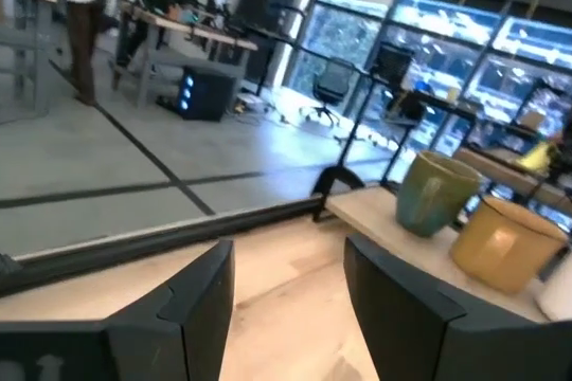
> What lateral correction lines the TCP up with the handle at 428,195?
A. left by 22.5 centimetres
B. right by 22.5 centimetres
B. right by 22.5 centimetres
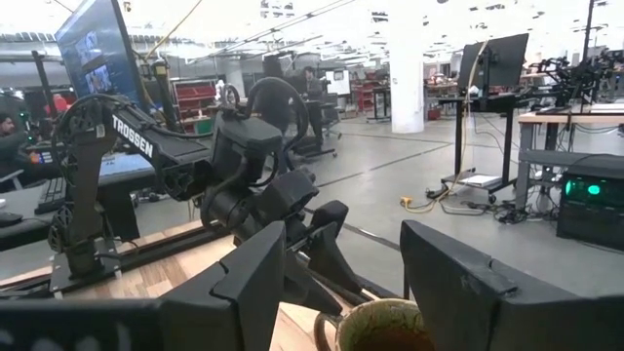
> What lateral correction lines the TCP up with the mug at 382,326?
A. left by 5.8 centimetres
B. right by 5.8 centimetres
B. right by 5.8 centimetres
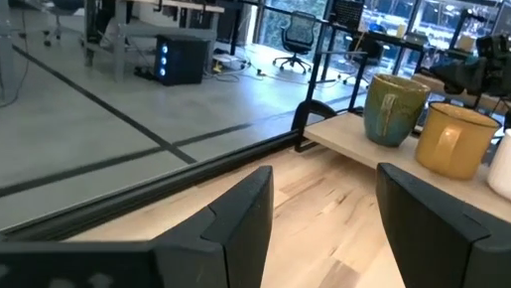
> What lateral correction lines the TCP up with the handle at 450,135?
A. right by 21.5 centimetres
B. left by 21.5 centimetres
A. right by 21.5 centimetres
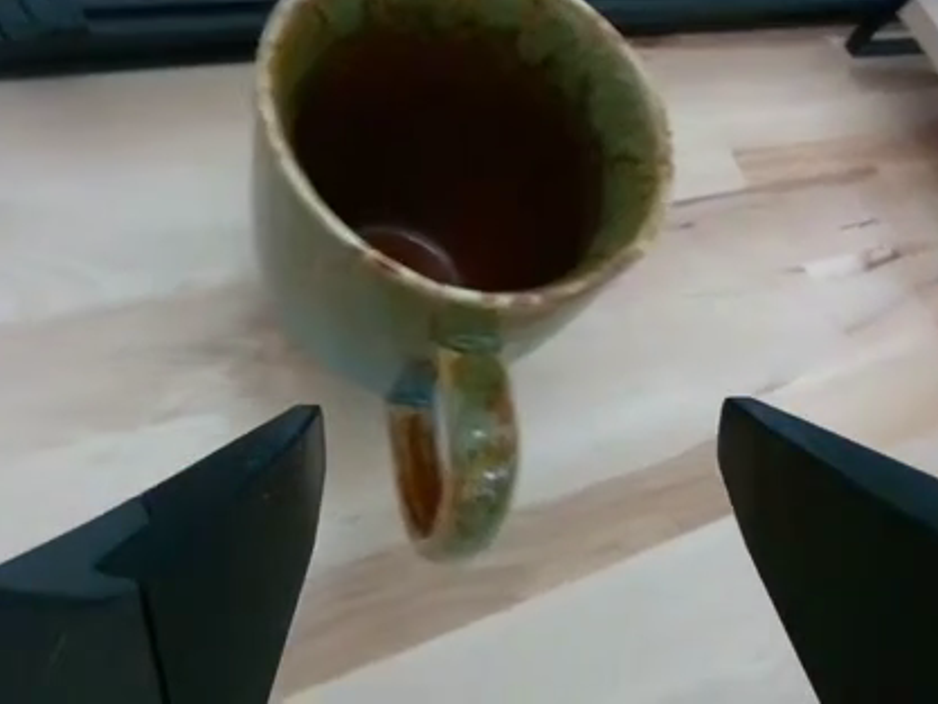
> What lateral correction lines the TCP up with the handle at 453,408 (cm)?
left by 1.0 centimetres
